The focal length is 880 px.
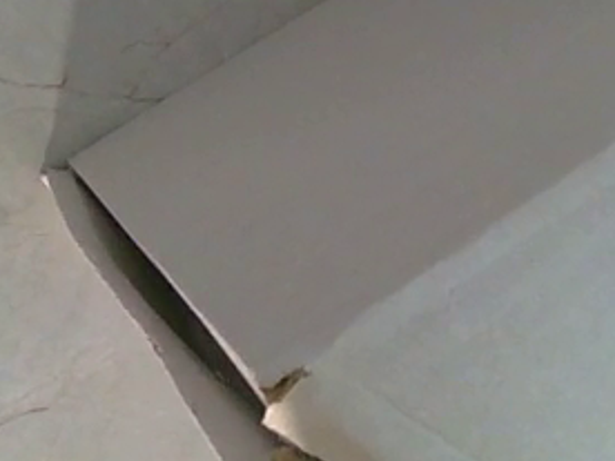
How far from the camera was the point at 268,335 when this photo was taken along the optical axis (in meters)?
0.093

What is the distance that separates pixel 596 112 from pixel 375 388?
0.045 m

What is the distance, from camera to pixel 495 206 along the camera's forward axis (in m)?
0.097

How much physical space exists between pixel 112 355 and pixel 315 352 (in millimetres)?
134

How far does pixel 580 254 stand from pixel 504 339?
0.013 meters

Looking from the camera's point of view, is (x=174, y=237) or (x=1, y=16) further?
(x=1, y=16)

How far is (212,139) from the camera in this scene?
0.504 ft

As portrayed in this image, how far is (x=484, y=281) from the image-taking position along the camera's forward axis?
0.092 m

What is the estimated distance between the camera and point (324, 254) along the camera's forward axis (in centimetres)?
10.3

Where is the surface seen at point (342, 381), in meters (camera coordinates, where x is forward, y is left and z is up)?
(0.086, -0.003, -0.015)

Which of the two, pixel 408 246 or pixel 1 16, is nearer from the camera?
pixel 408 246

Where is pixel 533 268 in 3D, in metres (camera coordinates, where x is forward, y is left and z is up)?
(0.093, -0.024, -0.004)

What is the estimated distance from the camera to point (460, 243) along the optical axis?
9.3 cm

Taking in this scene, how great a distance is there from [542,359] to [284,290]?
3.0 centimetres

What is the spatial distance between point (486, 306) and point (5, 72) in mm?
128

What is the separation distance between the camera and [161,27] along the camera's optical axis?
7.61 inches

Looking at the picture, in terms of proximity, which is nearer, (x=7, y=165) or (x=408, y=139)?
(x=408, y=139)

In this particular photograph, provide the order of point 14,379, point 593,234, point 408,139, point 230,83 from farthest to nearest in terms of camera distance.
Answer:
point 14,379, point 230,83, point 408,139, point 593,234

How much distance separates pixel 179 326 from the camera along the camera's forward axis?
12.4cm

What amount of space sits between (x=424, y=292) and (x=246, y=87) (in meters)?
0.091

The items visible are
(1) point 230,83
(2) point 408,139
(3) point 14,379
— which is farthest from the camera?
(3) point 14,379

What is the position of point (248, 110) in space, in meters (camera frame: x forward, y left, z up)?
(0.158, 0.010, 0.021)

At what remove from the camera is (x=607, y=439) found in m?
0.089
